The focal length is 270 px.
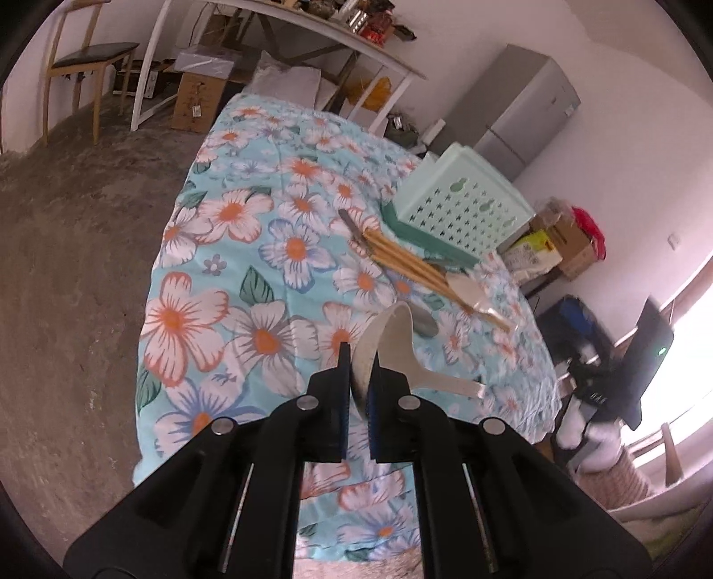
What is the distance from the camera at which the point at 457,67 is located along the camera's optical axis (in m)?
1.72

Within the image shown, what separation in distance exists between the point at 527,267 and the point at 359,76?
74.03 inches

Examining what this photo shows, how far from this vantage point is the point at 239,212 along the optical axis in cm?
20.7

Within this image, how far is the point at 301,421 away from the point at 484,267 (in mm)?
462

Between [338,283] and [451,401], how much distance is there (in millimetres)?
145

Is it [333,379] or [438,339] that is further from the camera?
[438,339]

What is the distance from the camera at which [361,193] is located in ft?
1.06

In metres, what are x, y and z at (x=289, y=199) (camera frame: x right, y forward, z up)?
(-0.063, 0.241, 0.078)

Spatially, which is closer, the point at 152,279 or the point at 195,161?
the point at 152,279

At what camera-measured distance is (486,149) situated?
182.0 centimetres

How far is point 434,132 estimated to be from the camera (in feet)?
6.84

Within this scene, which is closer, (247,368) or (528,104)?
(247,368)

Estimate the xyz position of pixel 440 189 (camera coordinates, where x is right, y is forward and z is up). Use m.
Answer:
(0.099, 0.303, 0.112)

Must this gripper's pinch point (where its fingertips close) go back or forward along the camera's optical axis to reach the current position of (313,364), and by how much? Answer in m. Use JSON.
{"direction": "forward", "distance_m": 0.044}

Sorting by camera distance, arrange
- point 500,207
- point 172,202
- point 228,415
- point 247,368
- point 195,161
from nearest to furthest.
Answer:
point 228,415 < point 247,368 < point 195,161 < point 500,207 < point 172,202

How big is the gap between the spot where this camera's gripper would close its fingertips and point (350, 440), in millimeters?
73

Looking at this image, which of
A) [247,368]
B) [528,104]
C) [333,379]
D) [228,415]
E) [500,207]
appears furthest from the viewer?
[528,104]

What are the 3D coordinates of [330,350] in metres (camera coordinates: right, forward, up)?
(-0.019, 0.189, -0.047)

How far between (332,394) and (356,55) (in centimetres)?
202.2

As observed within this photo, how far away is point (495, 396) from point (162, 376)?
1.001ft

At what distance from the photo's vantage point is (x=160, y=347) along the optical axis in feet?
0.43

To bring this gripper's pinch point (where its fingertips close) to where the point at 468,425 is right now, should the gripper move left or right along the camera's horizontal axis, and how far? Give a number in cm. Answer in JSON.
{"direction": "right", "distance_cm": 3.3}

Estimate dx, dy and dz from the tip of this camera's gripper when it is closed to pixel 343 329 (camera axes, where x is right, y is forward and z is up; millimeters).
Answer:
(-10, 75, 0)

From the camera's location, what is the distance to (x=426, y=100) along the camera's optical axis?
198.3 cm

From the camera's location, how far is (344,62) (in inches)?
62.86

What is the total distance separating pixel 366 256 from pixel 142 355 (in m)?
0.21

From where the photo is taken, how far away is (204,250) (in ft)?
0.58
